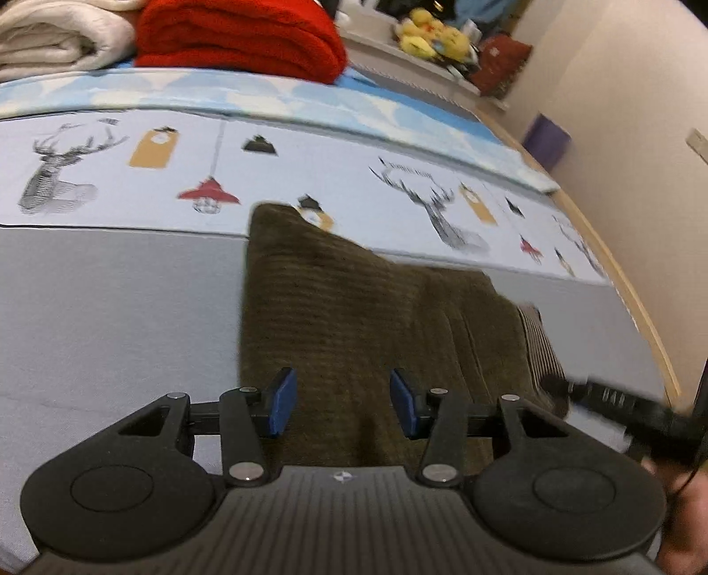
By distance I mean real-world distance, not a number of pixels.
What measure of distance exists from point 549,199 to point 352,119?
2.479 ft

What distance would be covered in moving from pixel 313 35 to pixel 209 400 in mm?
827

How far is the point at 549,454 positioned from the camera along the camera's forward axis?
59mm

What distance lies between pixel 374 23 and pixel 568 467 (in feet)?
6.610

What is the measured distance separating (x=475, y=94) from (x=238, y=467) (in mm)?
1731

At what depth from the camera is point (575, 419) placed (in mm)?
361

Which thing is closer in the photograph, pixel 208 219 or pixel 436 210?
pixel 208 219

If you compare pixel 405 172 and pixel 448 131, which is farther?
pixel 448 131

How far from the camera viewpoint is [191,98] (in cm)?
51.7

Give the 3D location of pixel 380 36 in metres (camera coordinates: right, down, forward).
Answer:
(0.173, -1.322, 1.291)

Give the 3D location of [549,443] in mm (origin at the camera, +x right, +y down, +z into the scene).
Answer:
(49, 35, 62)

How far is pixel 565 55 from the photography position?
1039 millimetres

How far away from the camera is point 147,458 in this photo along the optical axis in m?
0.057

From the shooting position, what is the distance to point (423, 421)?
0.313 feet

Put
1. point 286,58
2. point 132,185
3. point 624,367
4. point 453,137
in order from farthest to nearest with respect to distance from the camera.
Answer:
point 453,137, point 286,58, point 624,367, point 132,185

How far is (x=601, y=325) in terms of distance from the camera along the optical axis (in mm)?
573

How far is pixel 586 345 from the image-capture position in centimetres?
49.3

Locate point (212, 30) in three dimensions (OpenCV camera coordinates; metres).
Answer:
(-0.322, -0.640, 0.550)

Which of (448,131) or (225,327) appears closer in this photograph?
(225,327)

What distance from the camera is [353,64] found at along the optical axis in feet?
3.647

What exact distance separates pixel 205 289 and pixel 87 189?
0.759ft

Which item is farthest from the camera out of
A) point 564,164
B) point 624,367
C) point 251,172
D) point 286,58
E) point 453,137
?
point 564,164

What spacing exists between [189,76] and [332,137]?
40.4 cm
